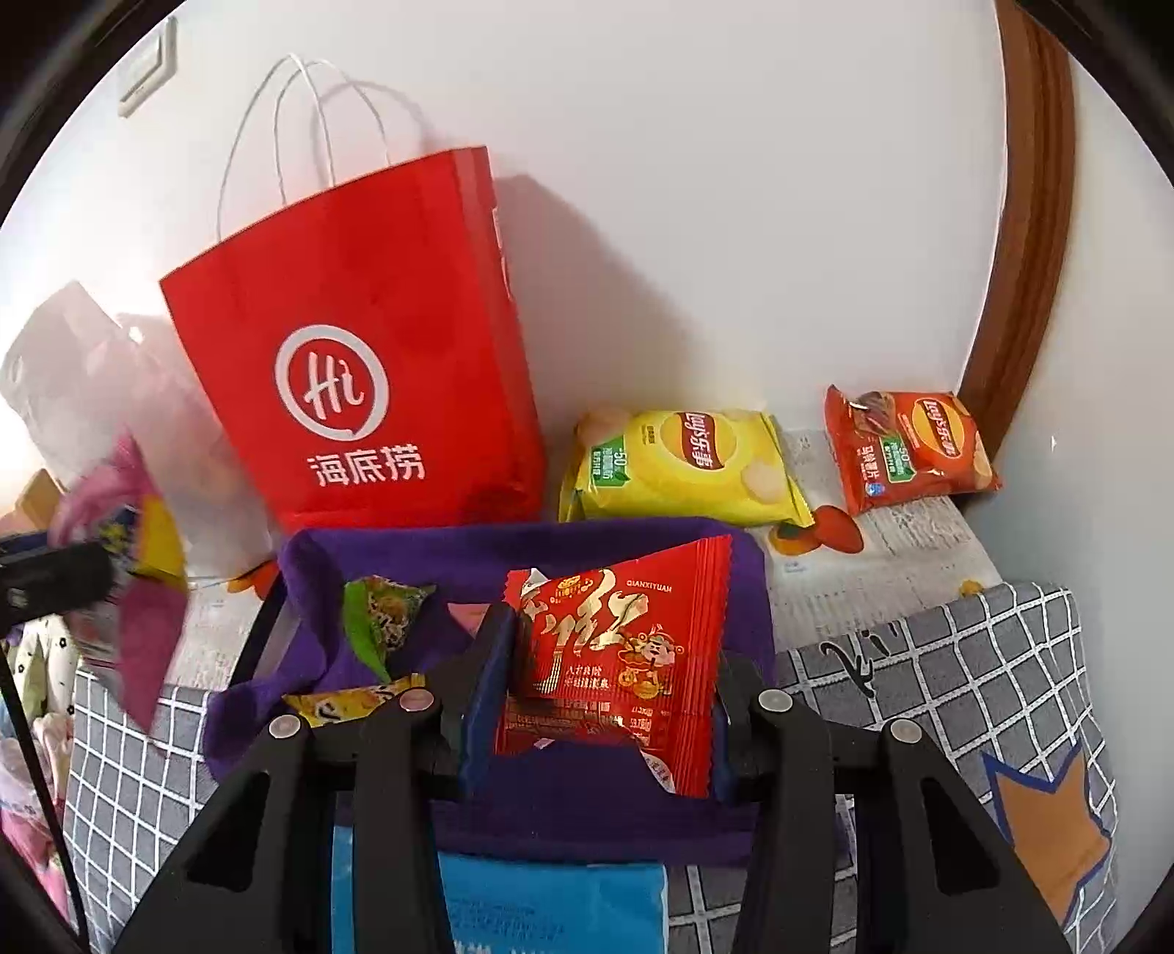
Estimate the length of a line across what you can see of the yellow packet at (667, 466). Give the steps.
True span ≈ 16.6 cm
Endpoints: (571, 465), (785, 468)
Span in pixels = √((785 - 571)² + (468 - 465)²) = 214 px
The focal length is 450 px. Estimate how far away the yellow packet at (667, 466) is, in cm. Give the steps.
Distance = focal length · true span / span in pixels = 450 · 16.6 / 214 = 34.9 cm
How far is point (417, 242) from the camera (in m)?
0.185
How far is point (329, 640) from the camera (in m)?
0.271
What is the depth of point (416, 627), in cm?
28.3
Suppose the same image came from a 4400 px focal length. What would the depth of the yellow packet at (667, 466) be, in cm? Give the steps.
Distance = focal length · true span / span in pixels = 4400 · 16.6 / 214 = 341.3 cm
